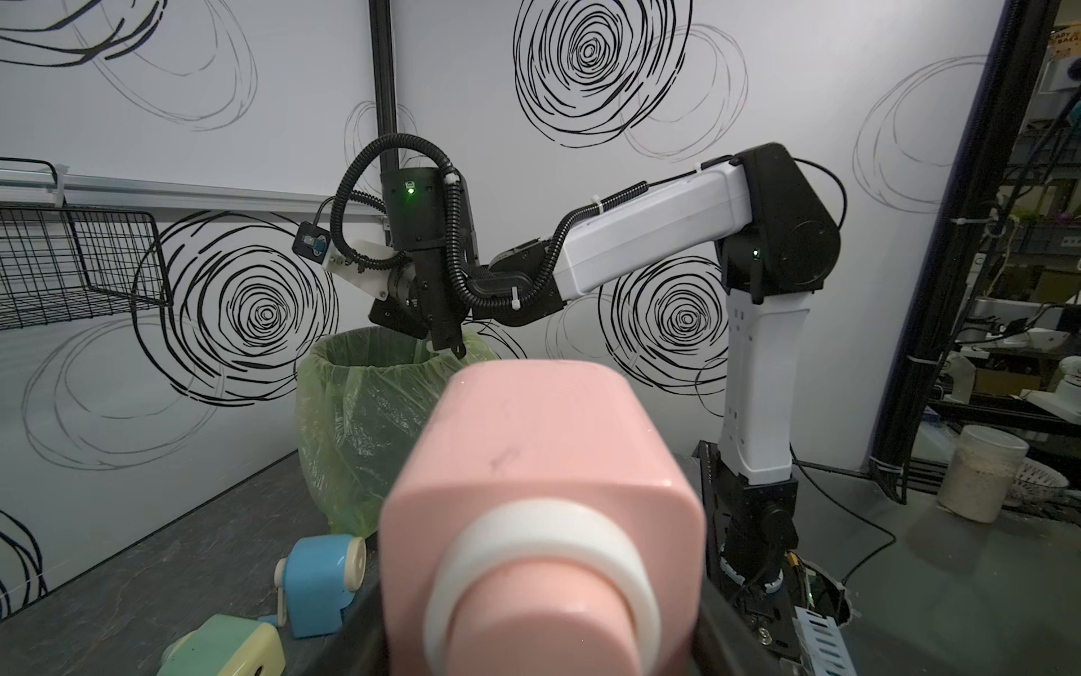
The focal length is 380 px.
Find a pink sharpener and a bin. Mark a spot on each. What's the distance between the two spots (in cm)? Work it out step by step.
Pink sharpener: pixel (544, 497), depth ≈ 6.5 cm
Bin: pixel (352, 422), depth ≈ 38.6 cm
Gap in the image plane ≈ 19.8 cm
Depth gap = 38.6 − 6.5 = 32.1 cm
Straight-line distance = √(gap in the image plane² + depth gap²) = √(19.8² + 32.1²) = 37.7 cm
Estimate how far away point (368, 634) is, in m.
0.07
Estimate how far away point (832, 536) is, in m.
0.54
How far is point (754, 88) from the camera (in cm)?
61.0
